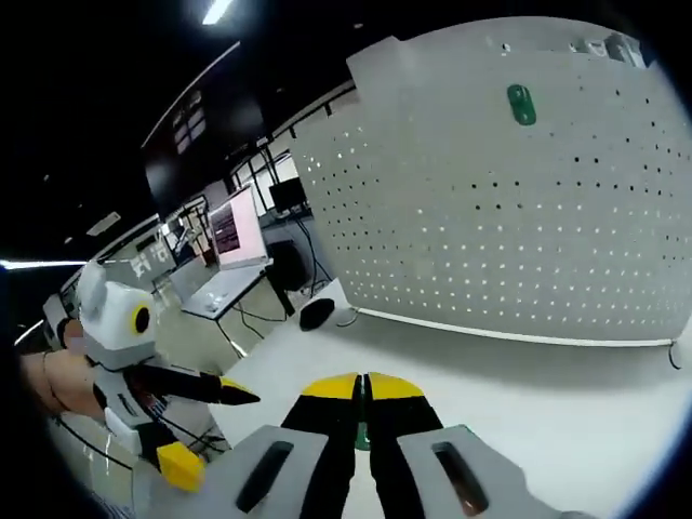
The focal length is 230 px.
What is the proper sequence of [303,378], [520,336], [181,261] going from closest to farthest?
[520,336]
[303,378]
[181,261]

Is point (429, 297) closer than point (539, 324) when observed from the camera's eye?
No

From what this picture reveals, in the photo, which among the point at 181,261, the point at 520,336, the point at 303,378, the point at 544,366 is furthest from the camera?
the point at 181,261

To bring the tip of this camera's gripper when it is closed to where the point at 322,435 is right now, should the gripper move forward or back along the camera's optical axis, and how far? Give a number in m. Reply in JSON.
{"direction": "back", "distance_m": 0.074}

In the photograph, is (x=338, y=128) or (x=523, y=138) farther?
(x=338, y=128)

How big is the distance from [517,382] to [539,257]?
0.538 ft

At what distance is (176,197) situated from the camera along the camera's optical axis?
56.7 cm

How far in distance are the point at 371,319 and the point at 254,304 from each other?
255.8cm

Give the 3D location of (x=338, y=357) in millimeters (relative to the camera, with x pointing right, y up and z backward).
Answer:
(-38, -165, -388)

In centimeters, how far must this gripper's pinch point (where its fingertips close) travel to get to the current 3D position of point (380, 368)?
23.7

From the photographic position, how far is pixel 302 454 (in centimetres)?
4.4

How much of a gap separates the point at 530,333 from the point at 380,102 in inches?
15.09

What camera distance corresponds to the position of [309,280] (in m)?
2.783

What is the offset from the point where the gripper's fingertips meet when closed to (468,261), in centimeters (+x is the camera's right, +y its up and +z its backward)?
(13.3, 6.2, -15.2)

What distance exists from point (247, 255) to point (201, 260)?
157.14 inches

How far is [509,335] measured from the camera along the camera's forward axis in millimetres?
291

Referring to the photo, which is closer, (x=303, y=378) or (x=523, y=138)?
(x=523, y=138)

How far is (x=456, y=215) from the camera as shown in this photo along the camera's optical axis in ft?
0.852

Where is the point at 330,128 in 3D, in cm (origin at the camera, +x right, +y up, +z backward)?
(-4.4, 20.7, -29.8)

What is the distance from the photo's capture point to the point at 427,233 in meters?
0.298

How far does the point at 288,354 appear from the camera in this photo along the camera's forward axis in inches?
17.06

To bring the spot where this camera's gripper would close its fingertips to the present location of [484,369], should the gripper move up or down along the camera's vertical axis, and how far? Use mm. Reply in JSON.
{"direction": "down", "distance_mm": 90}

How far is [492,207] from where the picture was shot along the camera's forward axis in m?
0.225

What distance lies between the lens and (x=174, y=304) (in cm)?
358.4

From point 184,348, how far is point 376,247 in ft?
9.962

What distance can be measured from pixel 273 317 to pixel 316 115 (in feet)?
11.814

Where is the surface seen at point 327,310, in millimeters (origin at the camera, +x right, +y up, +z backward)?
(-76, -105, -522)
